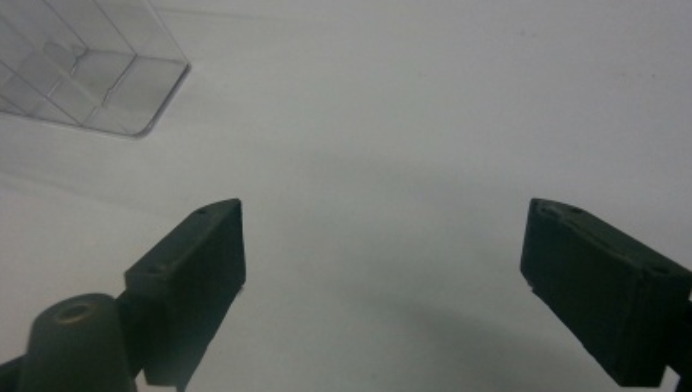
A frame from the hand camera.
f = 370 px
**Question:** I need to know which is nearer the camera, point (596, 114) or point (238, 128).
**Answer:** point (596, 114)

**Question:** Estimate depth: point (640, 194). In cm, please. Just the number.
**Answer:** 14.6

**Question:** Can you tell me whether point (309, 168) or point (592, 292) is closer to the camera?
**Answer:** point (592, 292)

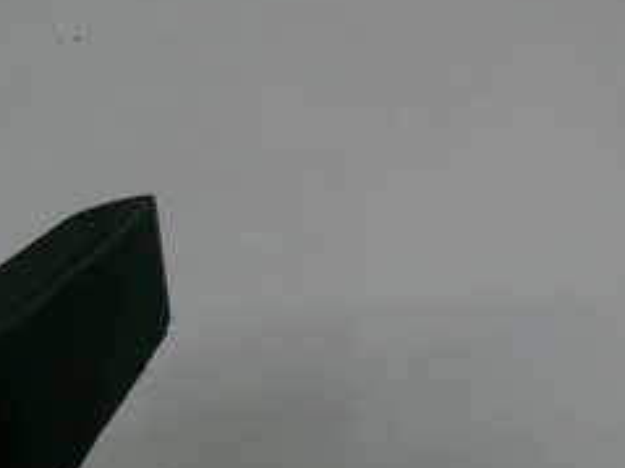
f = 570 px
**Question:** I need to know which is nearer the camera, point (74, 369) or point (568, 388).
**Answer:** point (74, 369)

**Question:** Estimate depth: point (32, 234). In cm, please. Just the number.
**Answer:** 22.3

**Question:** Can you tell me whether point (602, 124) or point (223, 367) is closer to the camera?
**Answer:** point (223, 367)

